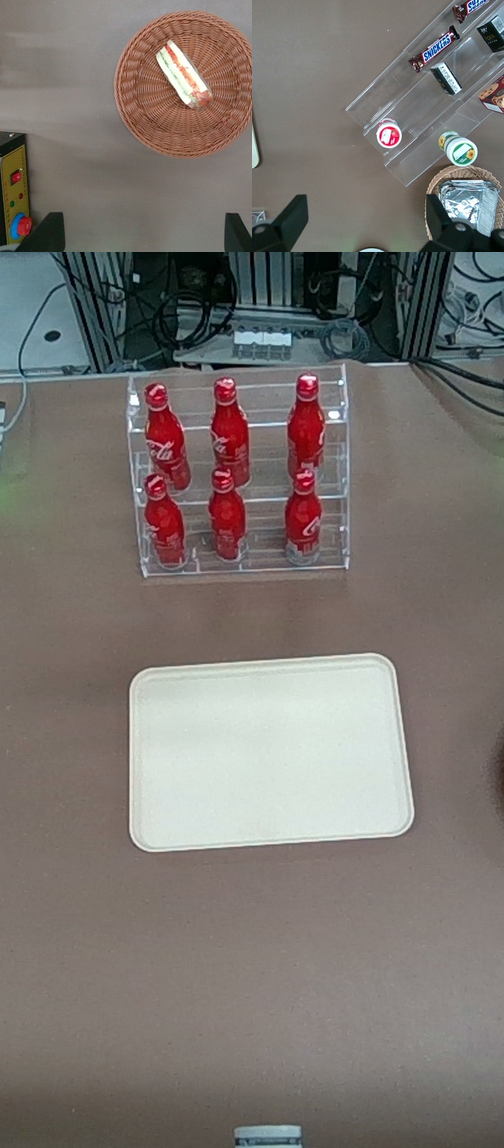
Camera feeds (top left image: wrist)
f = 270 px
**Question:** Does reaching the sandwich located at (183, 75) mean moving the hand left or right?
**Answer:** right

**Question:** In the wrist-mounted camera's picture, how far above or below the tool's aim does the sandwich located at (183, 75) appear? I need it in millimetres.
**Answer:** up: 92 millimeters

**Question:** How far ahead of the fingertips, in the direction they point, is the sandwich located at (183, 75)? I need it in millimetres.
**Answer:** 354 millimeters

